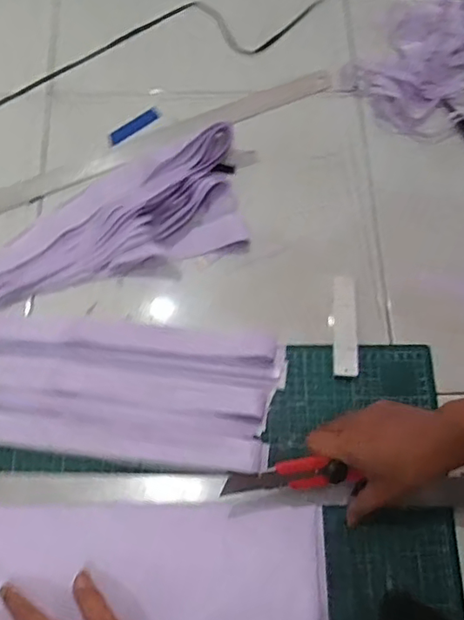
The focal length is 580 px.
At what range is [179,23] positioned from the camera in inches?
30.54

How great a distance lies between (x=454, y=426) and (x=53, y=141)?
0.55m

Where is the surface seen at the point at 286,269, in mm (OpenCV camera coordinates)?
(63, -46, 664)

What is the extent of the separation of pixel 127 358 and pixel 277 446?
0.18 meters

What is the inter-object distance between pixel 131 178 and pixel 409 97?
0.37 m

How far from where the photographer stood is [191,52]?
0.79 meters

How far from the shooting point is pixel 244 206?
0.68 meters

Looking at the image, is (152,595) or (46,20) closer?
(152,595)

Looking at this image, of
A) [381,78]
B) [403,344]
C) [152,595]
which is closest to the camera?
[152,595]

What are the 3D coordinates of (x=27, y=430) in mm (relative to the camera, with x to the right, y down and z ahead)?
(-209, 123, 582)

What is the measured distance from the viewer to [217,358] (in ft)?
2.04

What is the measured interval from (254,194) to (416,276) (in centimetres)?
21.3

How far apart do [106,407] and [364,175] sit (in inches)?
16.32

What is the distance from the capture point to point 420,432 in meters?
0.50

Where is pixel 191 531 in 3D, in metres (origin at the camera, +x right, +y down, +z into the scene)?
(-0.039, 0.217, 0.560)

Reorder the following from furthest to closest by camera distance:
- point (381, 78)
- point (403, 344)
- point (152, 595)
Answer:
point (381, 78)
point (403, 344)
point (152, 595)

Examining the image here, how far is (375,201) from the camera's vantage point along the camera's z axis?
70.7cm

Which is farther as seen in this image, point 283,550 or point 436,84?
point 436,84

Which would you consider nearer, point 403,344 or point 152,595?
point 152,595

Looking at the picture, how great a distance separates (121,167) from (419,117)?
381 mm

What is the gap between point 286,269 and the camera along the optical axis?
0.66 m

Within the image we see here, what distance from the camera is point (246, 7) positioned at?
113.5cm

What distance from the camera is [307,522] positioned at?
1.869 feet
